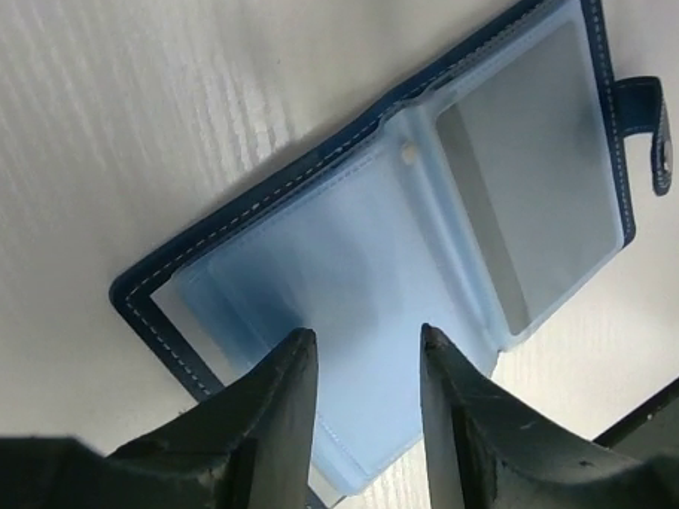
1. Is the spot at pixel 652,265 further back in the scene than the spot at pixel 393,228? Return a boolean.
True
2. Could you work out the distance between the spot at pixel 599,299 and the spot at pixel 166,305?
171 mm
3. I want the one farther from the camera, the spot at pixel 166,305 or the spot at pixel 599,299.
The spot at pixel 599,299
